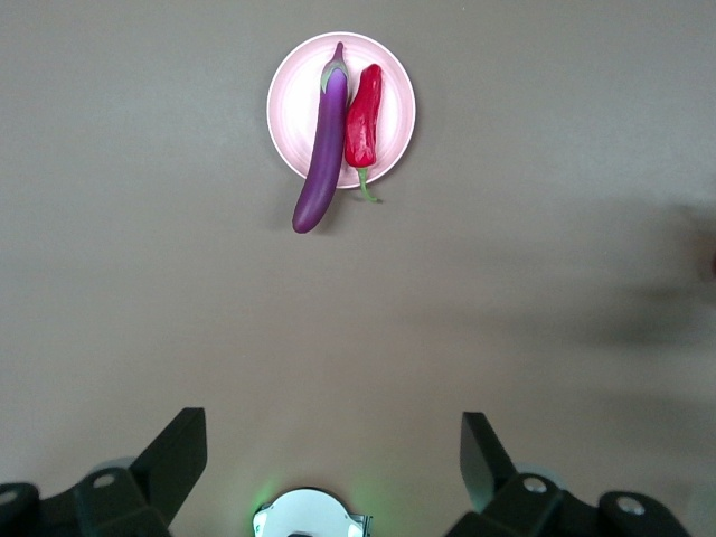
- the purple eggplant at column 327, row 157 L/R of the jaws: Left
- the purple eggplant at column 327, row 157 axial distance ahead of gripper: 16 inches
